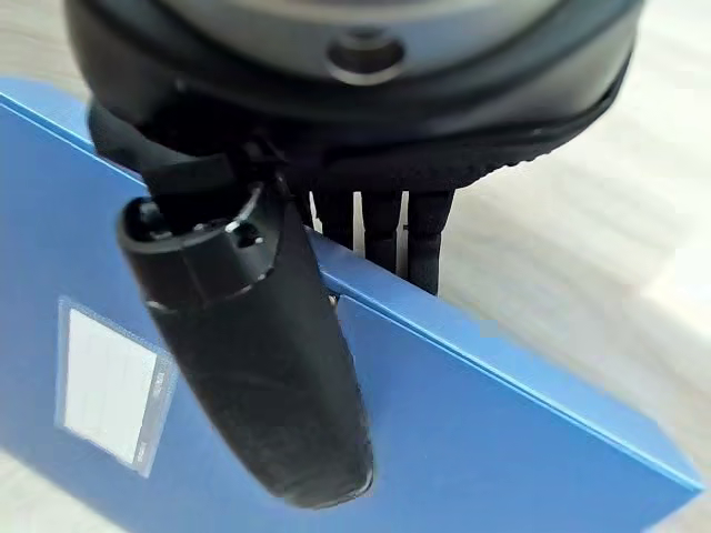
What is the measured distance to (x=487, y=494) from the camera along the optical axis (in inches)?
3.87

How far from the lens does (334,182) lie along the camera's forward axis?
6.7 cm

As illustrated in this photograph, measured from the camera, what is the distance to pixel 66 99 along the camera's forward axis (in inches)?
4.31

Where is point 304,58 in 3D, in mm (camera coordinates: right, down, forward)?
(-6, -28, 42)

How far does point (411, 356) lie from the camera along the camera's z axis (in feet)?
0.285

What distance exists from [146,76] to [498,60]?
46mm

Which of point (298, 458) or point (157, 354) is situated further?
point (157, 354)

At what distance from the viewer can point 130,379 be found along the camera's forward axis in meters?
0.118

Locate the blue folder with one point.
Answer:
(466, 432)

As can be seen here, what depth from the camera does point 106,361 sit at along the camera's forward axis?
0.384 feet

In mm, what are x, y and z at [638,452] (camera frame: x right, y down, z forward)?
(78, 48, 92)

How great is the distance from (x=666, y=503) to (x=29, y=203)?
19.9cm

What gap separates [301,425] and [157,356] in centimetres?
7.1

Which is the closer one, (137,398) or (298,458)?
(298,458)

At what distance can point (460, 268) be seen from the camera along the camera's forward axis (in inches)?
5.94

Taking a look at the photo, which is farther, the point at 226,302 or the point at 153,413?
the point at 153,413

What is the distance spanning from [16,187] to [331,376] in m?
0.109

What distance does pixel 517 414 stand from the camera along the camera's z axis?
8.9 cm
